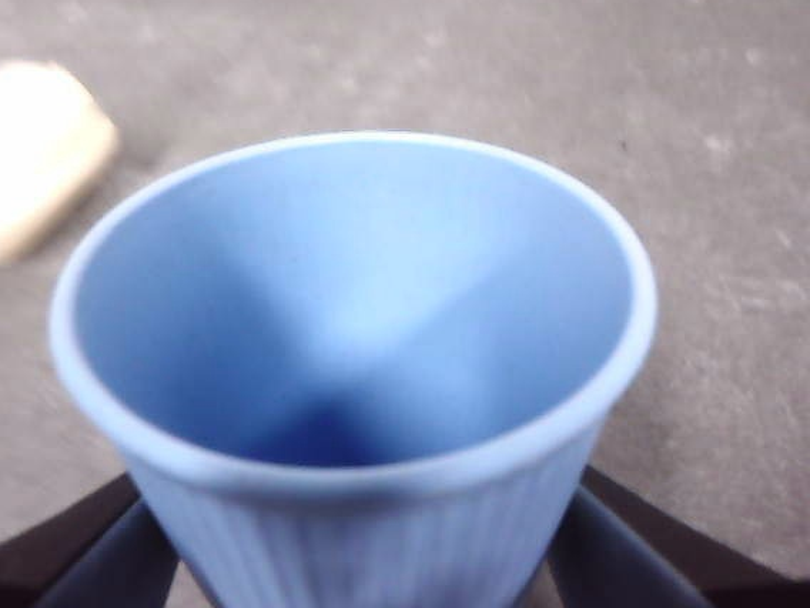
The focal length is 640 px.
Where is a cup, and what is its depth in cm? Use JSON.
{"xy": [351, 348], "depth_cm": 13.4}
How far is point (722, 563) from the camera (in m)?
0.086
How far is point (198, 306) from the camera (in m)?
0.112
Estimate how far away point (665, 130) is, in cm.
28.8
